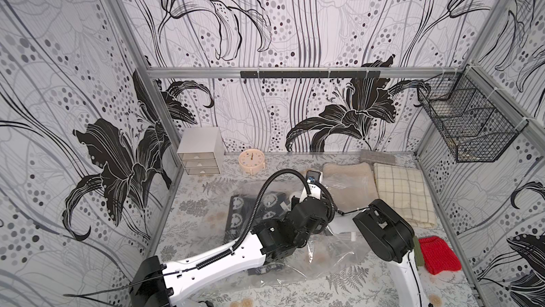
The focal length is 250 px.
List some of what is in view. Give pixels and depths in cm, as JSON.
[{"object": "white mini drawer unit", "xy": [200, 150], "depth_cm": 108.7}, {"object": "grey flat sponge block", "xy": [369, 156], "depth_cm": 117.9}, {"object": "peach round alarm clock", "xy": [251, 161], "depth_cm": 117.0}]
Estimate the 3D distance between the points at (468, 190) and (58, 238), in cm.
129.2
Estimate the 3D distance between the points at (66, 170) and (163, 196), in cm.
50.7
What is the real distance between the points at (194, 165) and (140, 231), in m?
0.338
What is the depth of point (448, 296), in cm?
81.1
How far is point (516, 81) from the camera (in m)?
0.743
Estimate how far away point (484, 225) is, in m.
0.865
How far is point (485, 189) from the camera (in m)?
0.862
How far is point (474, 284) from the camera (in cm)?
86.4
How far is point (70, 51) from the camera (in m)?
0.623
